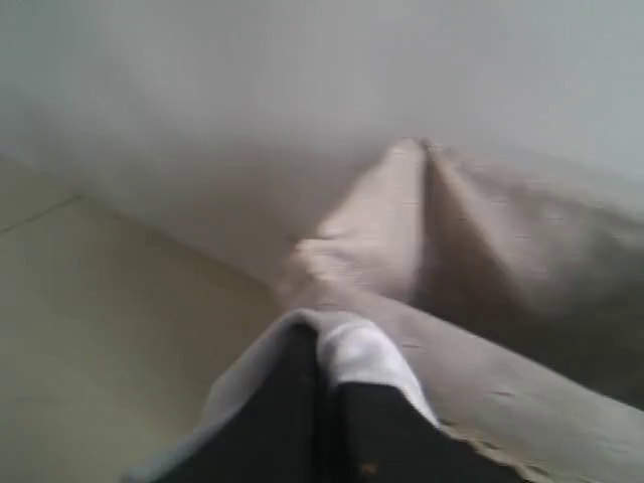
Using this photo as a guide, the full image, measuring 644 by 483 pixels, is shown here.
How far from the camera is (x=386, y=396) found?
84mm

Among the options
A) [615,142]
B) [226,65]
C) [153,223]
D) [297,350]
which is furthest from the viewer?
[153,223]

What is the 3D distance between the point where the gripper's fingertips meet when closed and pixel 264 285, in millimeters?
681

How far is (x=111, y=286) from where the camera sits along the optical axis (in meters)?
0.764

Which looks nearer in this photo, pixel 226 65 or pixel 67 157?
pixel 226 65

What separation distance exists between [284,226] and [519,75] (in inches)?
14.21

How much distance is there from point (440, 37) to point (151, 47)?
372mm

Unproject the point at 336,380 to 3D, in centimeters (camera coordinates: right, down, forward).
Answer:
(0.3, 2.9, 9.1)

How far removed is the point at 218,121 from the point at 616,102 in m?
0.439

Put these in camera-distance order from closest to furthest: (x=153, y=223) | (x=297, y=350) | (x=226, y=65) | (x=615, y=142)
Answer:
(x=297, y=350) → (x=615, y=142) → (x=226, y=65) → (x=153, y=223)

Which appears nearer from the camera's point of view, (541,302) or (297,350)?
(297,350)

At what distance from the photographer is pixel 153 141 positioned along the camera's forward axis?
72.6cm

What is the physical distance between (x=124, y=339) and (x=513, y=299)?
1.660ft

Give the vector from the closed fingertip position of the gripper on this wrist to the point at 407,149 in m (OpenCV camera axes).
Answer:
(0.081, -0.103, 0.355)

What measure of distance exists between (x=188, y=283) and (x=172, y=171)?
17.8 centimetres

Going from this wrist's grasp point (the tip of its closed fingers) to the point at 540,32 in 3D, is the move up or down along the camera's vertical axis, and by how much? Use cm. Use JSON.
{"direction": "up", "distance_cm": 18.8}

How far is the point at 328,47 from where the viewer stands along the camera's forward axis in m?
0.510

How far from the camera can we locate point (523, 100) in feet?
1.448

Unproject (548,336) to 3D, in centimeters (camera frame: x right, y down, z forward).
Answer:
(23.0, 11.6, 50.5)

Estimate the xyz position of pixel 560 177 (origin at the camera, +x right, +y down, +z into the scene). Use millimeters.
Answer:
(218, -40, 454)

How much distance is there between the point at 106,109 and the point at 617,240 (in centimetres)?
67.9

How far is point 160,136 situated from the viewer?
0.713m

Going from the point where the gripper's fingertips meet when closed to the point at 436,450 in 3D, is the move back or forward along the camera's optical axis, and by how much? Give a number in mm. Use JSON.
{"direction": "back", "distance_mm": 52}

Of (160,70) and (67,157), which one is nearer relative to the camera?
(160,70)

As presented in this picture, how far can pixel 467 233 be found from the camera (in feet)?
1.594

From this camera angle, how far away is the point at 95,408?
0.601 meters

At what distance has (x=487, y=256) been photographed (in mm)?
487
